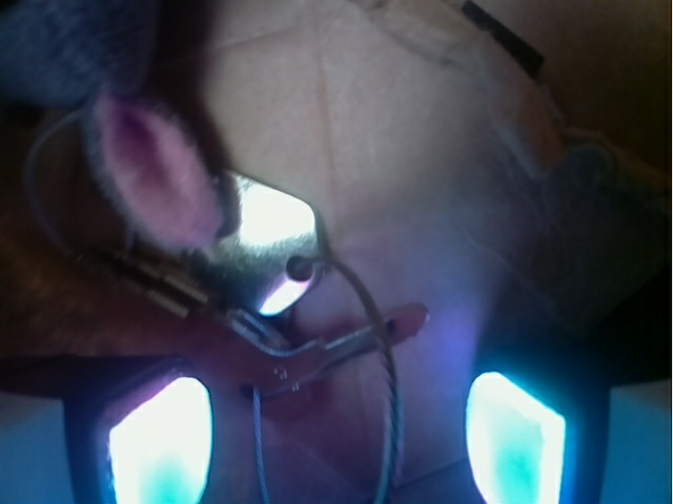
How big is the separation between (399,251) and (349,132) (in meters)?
0.021

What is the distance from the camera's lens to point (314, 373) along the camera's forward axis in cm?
7.3

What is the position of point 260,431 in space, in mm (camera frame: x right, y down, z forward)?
(-15, 43, 84)

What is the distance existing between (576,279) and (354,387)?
0.046 meters

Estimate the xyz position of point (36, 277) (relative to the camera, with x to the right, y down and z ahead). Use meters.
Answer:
(-0.070, 0.005, 0.081)

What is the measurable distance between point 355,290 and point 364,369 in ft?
0.060

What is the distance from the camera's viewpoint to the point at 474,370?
6.3 centimetres

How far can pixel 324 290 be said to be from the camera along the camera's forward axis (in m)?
0.065

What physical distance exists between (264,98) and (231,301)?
4.0 centimetres

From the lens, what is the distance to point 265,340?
7.1 cm

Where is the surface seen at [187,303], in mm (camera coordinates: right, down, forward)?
(-29, 10, 76)

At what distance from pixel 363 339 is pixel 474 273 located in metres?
0.024

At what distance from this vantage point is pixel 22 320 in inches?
3.24

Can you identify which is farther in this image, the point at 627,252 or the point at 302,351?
the point at 302,351

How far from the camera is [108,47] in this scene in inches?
1.64

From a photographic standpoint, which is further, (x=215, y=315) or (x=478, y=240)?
(x=215, y=315)

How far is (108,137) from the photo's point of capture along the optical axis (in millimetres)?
48

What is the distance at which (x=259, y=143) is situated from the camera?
0.059m

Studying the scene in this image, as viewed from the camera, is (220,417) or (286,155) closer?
(286,155)

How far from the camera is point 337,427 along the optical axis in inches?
3.08

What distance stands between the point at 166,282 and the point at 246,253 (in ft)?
0.075
